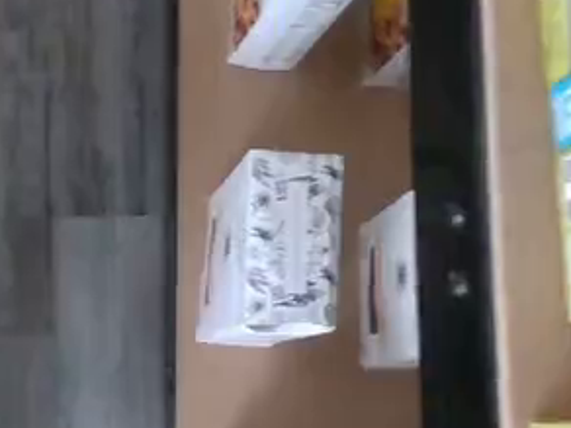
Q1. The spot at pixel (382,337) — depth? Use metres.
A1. Roughly 0.929m.

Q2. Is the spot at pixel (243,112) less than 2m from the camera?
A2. yes

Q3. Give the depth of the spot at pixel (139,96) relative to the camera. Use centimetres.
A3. Estimated at 106.0cm.

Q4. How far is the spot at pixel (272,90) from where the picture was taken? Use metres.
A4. It's roughly 1.008m from the lens.

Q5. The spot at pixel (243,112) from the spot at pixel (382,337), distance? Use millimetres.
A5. Roughly 225mm in a straight line.

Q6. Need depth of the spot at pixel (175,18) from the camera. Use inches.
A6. Its depth is about 41.5in.

